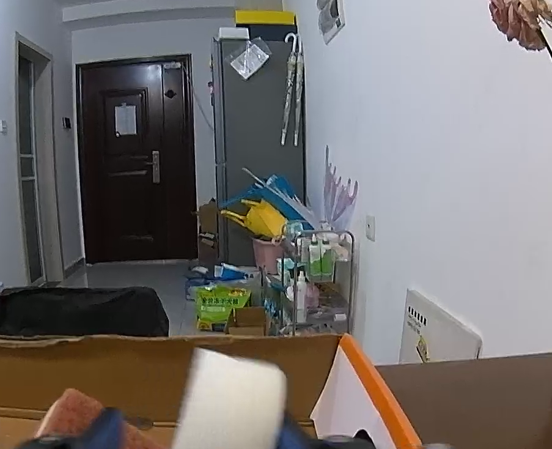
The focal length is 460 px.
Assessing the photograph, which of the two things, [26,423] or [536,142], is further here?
[536,142]

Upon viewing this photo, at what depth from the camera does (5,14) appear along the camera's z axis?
2.588 metres

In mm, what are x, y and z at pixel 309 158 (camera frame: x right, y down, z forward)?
(209, -401, 2757)

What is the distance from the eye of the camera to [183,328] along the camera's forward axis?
8.588 feet

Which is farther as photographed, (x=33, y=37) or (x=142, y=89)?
(x=142, y=89)

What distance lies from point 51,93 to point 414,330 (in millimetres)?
3570

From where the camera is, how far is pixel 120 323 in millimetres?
1001

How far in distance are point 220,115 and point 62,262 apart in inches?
82.24

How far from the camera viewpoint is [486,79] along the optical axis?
884 millimetres

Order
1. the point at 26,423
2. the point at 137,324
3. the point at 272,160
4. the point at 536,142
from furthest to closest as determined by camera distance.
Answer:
the point at 272,160, the point at 137,324, the point at 536,142, the point at 26,423

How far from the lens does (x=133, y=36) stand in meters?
4.167

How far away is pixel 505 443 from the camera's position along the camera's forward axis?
0.898 ft

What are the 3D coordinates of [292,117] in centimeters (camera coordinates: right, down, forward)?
(11.7, -67.3, 282.5)

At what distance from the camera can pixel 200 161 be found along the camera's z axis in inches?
175.04

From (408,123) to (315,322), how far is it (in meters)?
0.965

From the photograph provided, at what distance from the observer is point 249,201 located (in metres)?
2.622

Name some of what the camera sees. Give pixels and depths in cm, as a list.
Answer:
- box (134,357): 28.5 cm
- white sponge (226,438): 11.2 cm

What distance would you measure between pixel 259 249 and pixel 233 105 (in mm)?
918
